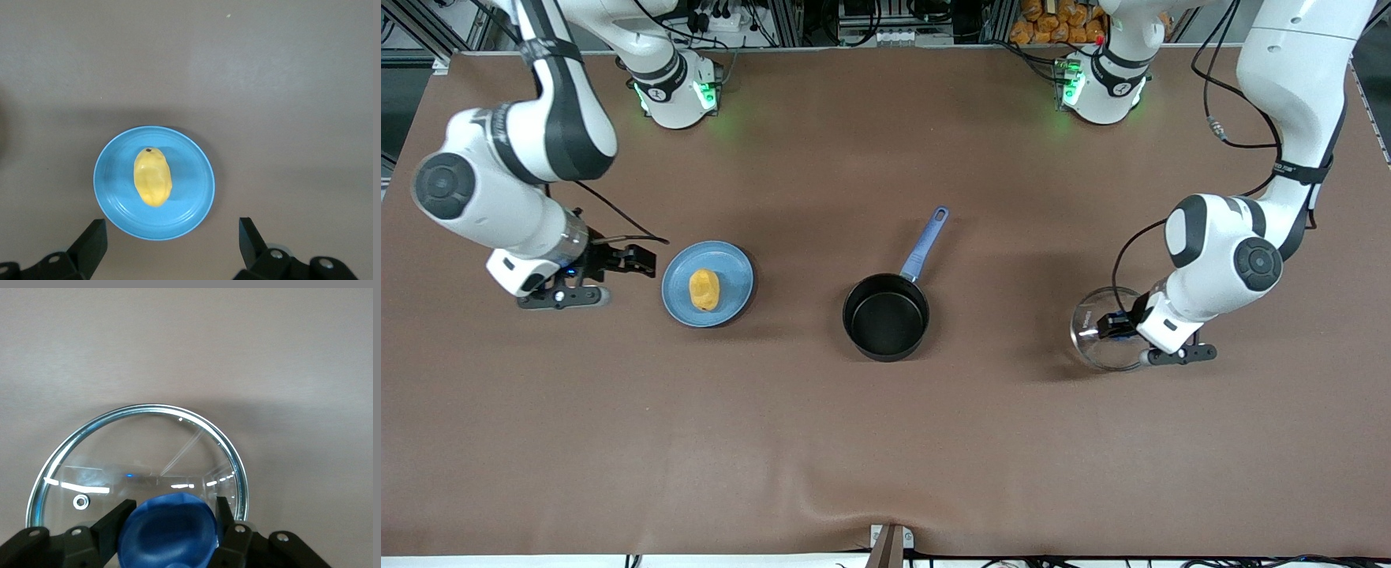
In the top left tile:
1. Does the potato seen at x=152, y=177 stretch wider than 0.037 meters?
yes
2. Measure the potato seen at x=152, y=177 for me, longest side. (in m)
0.090 meters
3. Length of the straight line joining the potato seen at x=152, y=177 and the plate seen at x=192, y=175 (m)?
0.078 meters
